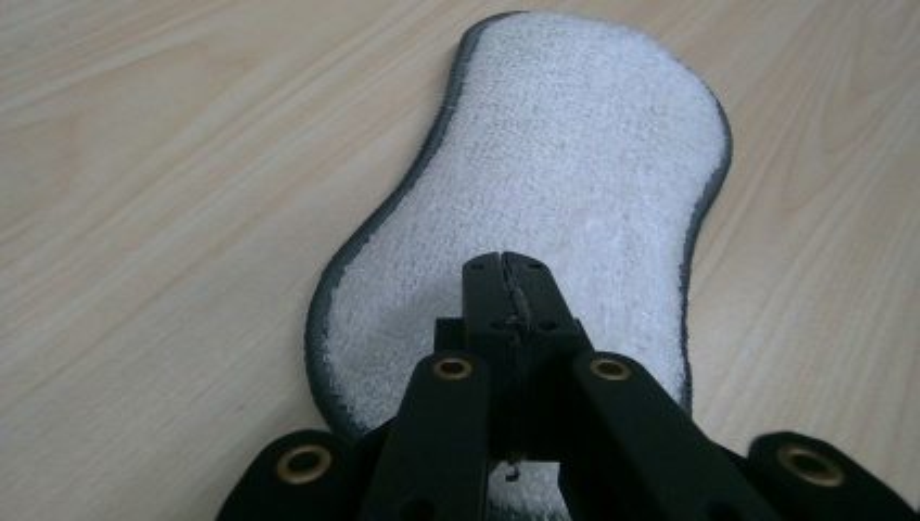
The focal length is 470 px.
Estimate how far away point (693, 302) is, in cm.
14.8
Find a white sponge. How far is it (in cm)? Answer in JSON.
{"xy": [567, 174], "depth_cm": 15.4}
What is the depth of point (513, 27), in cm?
17.7
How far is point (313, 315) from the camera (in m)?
0.12
